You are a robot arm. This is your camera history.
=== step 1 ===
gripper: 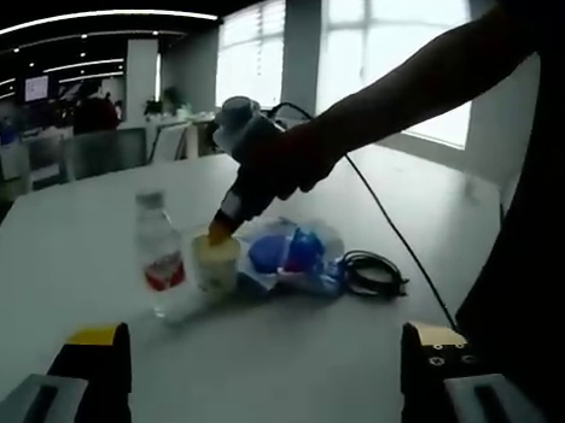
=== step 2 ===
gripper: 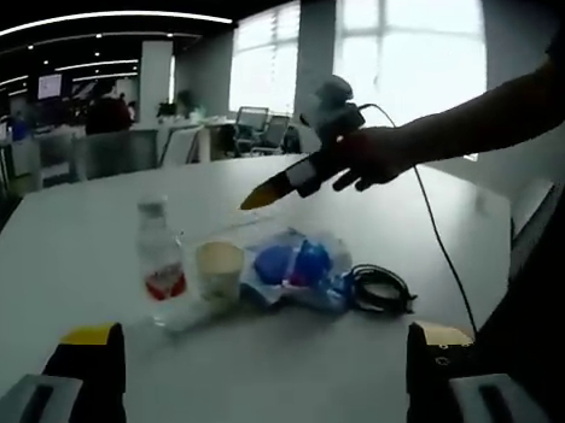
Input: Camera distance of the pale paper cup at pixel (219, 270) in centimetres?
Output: roughly 30.3 cm
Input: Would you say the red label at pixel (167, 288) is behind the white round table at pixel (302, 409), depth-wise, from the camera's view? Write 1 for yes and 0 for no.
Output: 1
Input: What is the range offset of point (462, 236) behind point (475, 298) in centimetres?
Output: roughly 19.3 cm
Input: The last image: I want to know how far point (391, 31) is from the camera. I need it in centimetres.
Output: roughly 184.2 cm
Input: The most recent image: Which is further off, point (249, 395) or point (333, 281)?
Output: point (333, 281)
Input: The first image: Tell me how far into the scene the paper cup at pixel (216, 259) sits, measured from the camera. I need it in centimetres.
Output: roughly 31.2 cm
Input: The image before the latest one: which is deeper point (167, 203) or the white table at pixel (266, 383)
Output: point (167, 203)
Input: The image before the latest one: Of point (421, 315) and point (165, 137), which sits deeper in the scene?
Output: point (165, 137)
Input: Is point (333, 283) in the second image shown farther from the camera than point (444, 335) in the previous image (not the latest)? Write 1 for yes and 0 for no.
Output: 1
